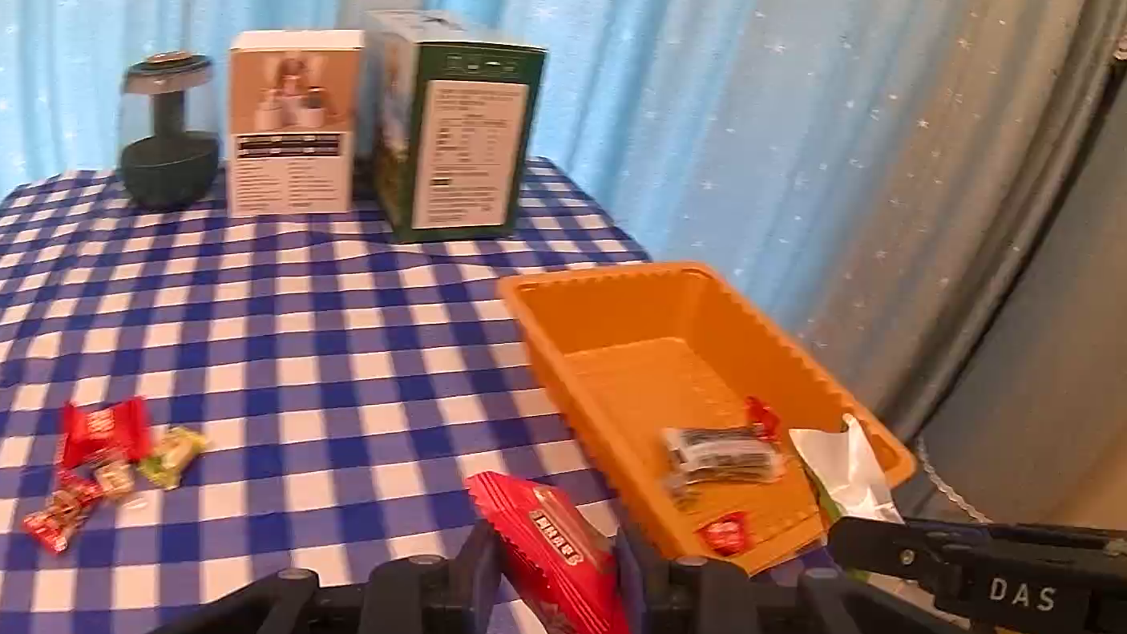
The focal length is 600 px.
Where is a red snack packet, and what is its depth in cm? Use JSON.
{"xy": [554, 555], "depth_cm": 13.3}
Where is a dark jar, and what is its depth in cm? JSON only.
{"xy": [169, 138], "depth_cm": 50.3}
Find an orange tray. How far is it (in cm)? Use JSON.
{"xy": [658, 282], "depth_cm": 49.6}
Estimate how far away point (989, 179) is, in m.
0.866
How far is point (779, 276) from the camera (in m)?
1.080
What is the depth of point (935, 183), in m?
0.953
